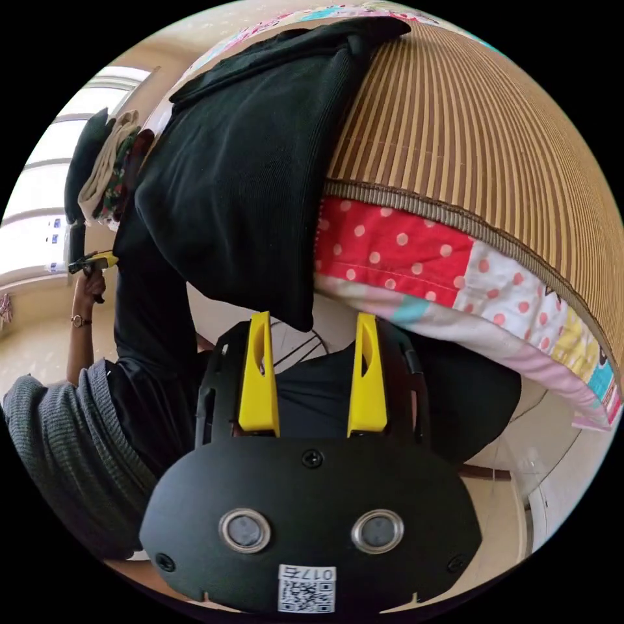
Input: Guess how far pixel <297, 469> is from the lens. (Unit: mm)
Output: 41 mm.
